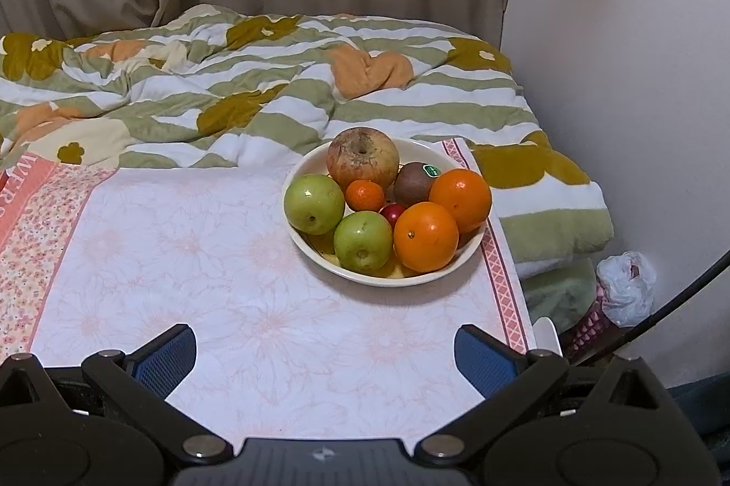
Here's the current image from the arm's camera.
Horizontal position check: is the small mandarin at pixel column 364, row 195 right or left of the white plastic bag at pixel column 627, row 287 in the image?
left
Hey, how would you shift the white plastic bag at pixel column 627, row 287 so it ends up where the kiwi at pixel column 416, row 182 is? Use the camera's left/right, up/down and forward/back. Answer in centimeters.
left: 52.4cm, up: 16.1cm, back: 25.2cm
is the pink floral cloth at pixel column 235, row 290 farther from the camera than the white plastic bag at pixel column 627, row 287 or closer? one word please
closer
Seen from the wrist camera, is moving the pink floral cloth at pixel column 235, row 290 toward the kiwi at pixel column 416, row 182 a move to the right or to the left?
right
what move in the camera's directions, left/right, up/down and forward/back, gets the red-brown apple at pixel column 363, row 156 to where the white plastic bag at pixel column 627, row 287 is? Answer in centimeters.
right: 57.7cm, down: 18.5cm, forward: 25.4cm
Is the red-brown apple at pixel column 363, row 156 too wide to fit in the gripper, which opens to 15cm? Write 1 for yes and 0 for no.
0
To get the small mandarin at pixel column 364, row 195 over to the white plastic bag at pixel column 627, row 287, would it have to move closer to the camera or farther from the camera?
farther
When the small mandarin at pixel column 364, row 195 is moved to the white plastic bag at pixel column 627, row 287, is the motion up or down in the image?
down
